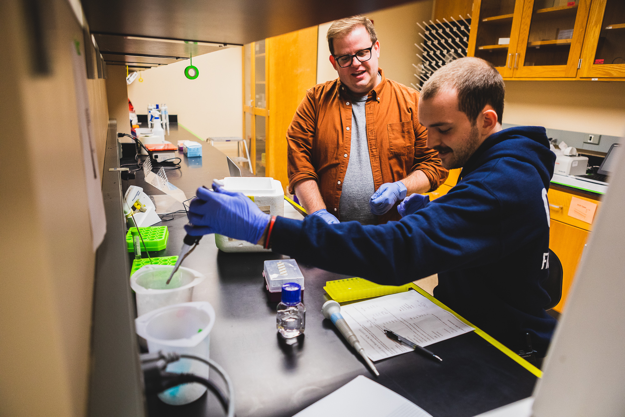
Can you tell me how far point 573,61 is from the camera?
2.61 m

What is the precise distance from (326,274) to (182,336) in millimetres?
608

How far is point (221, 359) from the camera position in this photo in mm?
843

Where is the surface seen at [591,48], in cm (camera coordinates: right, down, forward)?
(195, -111, 250)

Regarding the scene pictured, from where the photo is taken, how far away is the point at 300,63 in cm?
399

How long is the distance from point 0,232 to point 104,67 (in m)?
1.66

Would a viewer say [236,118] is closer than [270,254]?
No

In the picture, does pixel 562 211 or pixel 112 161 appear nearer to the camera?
pixel 112 161

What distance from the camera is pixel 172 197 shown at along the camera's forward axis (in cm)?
190

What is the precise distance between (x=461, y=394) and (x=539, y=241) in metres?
0.50

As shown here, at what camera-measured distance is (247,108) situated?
5047mm

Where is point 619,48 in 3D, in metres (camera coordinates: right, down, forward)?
(2.06, -1.08, 2.41)

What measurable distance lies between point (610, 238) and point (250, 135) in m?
5.04

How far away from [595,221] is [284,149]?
4.17 m

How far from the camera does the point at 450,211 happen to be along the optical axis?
91 cm

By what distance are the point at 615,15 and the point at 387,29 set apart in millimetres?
2110

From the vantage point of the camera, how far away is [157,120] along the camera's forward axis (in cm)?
345

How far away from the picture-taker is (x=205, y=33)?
952 millimetres

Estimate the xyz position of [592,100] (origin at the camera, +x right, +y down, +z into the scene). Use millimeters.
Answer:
(2233, -860, 2867)

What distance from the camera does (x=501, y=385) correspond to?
0.80m

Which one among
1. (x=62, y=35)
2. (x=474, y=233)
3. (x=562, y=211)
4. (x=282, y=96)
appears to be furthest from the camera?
(x=282, y=96)

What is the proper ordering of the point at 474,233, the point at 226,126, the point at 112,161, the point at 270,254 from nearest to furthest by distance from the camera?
the point at 474,233, the point at 270,254, the point at 112,161, the point at 226,126

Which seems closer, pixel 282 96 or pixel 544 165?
pixel 544 165
